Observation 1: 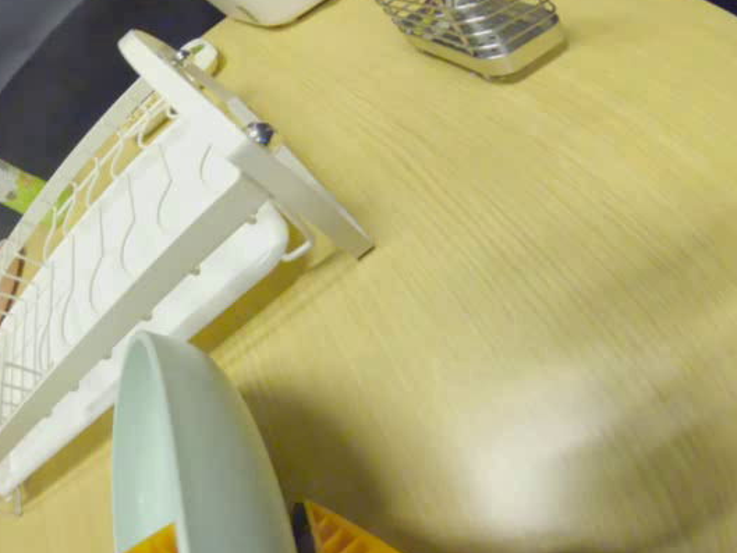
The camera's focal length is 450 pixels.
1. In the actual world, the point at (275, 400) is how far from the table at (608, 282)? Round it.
Roughly 6 in in a straight line.
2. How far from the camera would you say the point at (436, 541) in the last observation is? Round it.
It's 5 in away.
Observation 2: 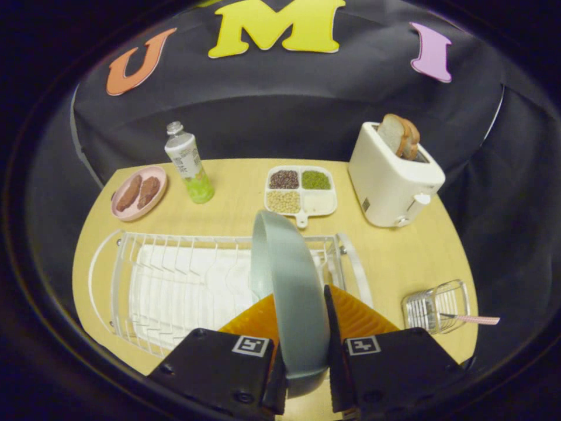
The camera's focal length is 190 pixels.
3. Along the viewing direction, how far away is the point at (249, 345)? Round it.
Its depth is about 2 in.
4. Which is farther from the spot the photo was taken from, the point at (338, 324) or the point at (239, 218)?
The more distant is the point at (239, 218).
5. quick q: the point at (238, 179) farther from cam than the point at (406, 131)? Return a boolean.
true
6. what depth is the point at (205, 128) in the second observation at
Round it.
The depth is 20 in.
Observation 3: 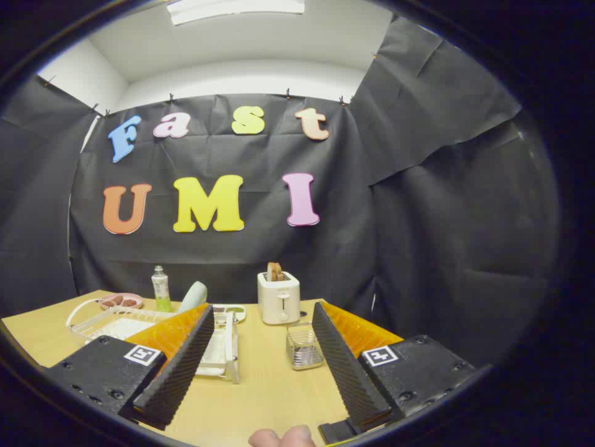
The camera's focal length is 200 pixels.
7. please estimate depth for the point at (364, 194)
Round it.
Depth: 42 in.
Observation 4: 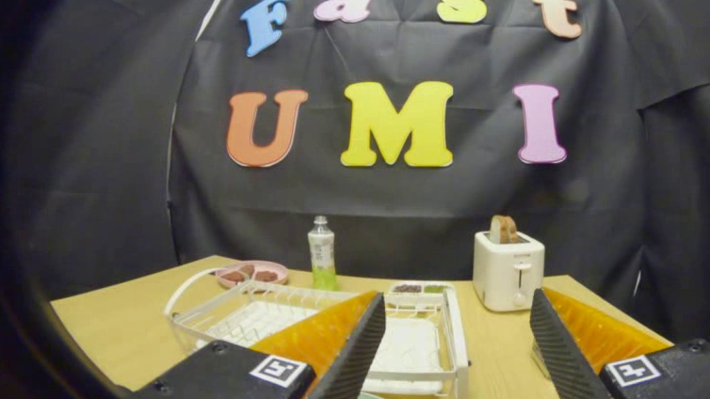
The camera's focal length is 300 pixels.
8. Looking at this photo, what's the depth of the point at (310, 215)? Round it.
It's roughly 38 in from the lens.
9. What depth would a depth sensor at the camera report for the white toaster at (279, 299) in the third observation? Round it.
I'd estimate 22 in.
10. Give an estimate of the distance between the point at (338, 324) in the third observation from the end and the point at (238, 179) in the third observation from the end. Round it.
Looks like 19 in.
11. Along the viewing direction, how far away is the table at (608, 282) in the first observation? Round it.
Looks like 6 in.
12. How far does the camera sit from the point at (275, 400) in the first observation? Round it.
Estimated at 7 in.
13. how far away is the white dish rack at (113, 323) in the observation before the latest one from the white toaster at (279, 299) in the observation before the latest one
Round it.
They're about 22 in apart.
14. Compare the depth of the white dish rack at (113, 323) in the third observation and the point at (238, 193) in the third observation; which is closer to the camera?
The white dish rack at (113, 323) in the third observation is nearer the lens.
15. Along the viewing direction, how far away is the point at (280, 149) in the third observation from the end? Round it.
Its depth is about 23 in.
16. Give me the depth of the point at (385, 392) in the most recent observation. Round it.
12 in, roughly.
